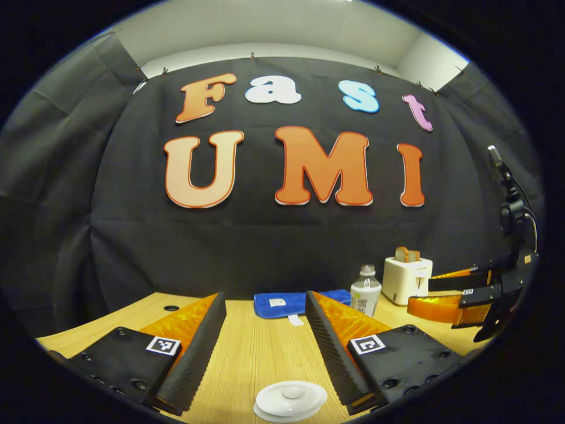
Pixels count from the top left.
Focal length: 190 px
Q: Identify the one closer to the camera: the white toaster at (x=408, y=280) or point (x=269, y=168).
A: The white toaster at (x=408, y=280), it seems.
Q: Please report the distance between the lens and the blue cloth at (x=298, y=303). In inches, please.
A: Its depth is about 21.5 in.
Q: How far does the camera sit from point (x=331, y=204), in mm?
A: Looks like 618 mm.
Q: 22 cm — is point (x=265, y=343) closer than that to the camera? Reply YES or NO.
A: NO.
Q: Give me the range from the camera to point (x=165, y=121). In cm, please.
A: Maybe 57.5 cm.
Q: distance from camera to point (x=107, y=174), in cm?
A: 49.0 cm.
